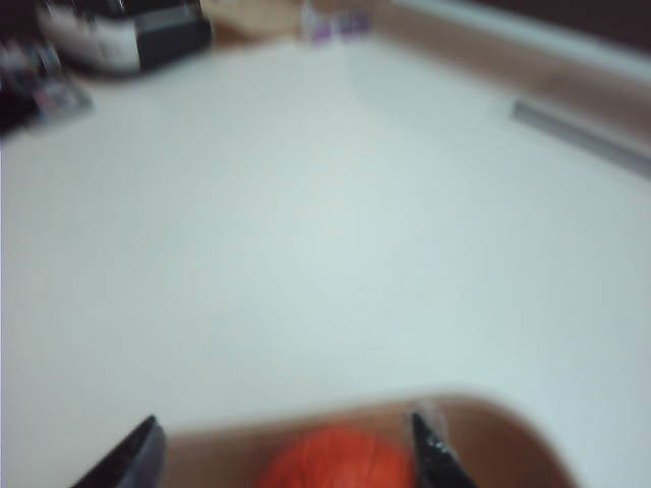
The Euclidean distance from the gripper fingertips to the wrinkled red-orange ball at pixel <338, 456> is 0.062 meters.
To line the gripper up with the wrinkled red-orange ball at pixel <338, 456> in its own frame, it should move 0.011 meters right and 0.054 meters down.
